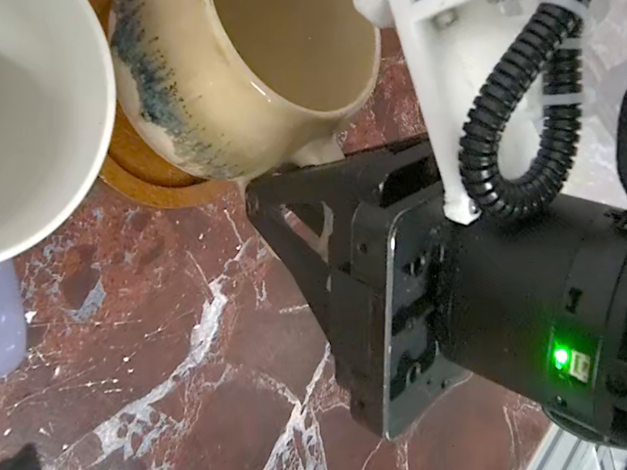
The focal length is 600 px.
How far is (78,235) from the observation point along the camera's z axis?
26.4 cm

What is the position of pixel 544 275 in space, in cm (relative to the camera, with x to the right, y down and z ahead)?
(6.0, 0.9, 15.7)

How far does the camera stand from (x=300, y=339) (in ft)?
1.155

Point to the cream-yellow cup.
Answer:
(243, 31)

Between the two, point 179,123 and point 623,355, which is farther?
point 179,123

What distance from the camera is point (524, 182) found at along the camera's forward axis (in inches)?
6.43

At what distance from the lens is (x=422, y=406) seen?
0.187 meters

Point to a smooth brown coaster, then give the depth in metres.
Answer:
(151, 180), 0.276 metres

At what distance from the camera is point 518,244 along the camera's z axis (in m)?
0.162

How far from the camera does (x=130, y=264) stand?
0.281 m

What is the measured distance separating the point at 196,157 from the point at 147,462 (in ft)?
0.467

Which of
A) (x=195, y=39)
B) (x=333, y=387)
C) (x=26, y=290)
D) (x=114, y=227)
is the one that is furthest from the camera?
(x=333, y=387)

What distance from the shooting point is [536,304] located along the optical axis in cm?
15.7

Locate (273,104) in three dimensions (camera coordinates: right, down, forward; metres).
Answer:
(-0.013, -0.042, 0.200)

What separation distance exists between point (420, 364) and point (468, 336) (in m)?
0.017

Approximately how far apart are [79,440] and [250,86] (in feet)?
0.539

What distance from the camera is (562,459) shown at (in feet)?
1.844

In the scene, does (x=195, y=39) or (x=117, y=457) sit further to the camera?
(x=117, y=457)
